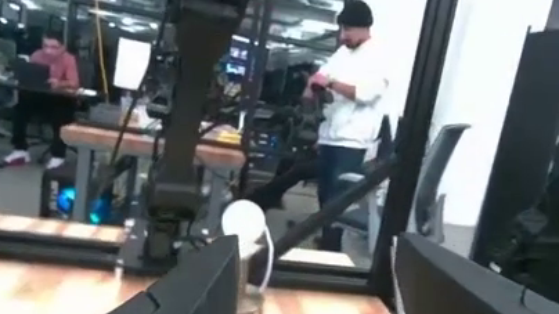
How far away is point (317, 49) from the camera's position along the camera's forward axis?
4121mm

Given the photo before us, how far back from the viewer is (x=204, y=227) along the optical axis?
0.692 m

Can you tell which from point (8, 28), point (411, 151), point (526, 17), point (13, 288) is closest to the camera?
point (13, 288)

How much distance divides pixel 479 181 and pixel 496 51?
994mm

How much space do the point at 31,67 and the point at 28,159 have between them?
0.915 metres

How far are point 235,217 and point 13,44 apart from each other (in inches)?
169.51

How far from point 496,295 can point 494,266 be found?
2.696ft

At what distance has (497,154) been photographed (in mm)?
2943

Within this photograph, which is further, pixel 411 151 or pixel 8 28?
pixel 8 28

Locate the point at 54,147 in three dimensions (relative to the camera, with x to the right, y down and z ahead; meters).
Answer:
(-2.091, -0.087, 4.165)

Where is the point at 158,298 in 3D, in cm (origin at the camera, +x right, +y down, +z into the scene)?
(-1.9, 2.3, 7.0)

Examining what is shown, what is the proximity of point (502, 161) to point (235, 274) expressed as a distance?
3.137 metres

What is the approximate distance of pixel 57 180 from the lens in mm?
2417

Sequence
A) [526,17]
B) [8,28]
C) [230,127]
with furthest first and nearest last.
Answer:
1. [8,28]
2. [526,17]
3. [230,127]

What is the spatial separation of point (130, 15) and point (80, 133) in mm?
2697

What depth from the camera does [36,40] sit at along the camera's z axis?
4.098 meters

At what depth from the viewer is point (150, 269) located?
2.134 ft

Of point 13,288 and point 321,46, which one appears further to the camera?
point 321,46

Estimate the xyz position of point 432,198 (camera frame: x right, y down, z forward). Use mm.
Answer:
(761, 208, 2220)

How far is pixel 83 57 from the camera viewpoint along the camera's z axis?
13.638 feet

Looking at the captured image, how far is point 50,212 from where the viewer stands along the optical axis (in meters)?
2.397

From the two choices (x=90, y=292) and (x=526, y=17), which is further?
(x=526, y=17)

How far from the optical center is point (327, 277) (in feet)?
2.402
